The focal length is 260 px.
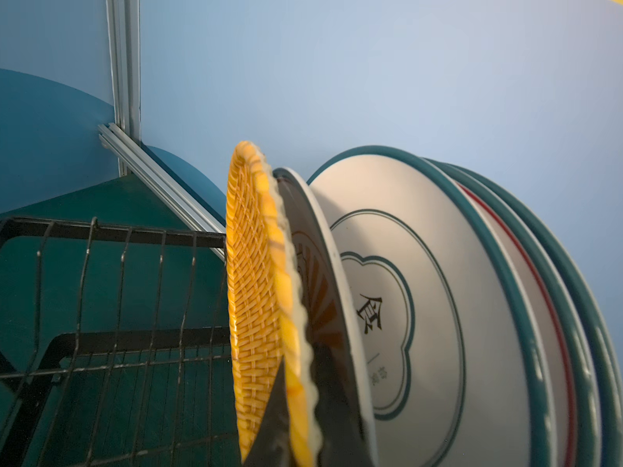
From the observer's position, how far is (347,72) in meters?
0.280

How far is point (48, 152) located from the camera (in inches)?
16.17

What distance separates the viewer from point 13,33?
0.308 m

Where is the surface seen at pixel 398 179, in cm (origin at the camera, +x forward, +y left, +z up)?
(12.1, -4.0, 2.4)

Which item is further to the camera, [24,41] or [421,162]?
[24,41]

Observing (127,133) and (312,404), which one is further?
(127,133)

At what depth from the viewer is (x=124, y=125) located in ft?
1.586

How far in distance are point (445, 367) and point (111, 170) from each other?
64.1 cm

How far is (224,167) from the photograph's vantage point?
431 millimetres

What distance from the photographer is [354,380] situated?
0.242 feet

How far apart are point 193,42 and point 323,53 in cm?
21.8

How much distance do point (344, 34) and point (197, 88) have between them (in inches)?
9.89

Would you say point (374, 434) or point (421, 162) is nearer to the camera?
point (374, 434)

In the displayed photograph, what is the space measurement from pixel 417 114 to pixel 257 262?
22.5 cm

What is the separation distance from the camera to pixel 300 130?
341 millimetres

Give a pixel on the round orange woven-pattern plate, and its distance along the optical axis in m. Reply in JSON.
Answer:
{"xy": [252, 282], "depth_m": 0.157}

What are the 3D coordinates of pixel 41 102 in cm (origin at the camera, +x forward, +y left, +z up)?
(37.3, 42.6, 19.2)

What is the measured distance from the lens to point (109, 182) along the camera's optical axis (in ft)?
1.668
